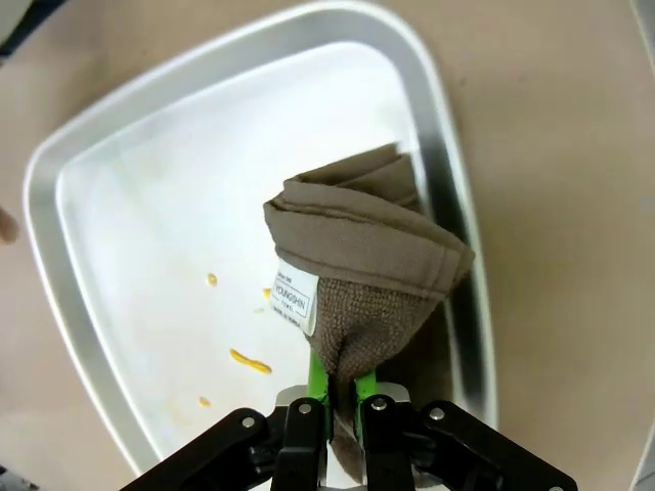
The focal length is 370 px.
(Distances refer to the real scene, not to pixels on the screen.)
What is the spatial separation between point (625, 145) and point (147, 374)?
35.7cm

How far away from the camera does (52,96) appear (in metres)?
0.223

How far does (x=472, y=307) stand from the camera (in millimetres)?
179

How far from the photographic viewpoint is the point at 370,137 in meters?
0.183

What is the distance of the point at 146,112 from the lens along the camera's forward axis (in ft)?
0.660

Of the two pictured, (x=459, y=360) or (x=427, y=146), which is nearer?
(x=427, y=146)

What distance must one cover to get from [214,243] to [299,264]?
0.112 m

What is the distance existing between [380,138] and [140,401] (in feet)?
0.895

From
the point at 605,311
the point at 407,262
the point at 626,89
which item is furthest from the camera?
the point at 605,311

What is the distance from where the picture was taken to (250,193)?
205 millimetres

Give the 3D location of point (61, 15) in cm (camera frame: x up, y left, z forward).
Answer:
(19.6, 22.0, 20.5)

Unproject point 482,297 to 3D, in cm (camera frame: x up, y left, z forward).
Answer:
(-2.1, -7.4, 16.8)

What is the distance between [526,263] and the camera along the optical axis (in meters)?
0.182

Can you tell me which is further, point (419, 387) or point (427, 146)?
point (419, 387)

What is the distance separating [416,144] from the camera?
0.178 m

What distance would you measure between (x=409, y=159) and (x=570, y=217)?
9.4 cm

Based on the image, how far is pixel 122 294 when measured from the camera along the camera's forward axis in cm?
24.5

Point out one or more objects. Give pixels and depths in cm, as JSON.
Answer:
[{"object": "tray", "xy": [91, 163], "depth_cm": 22.3}, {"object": "cloth", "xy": [357, 256], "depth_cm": 11.4}]
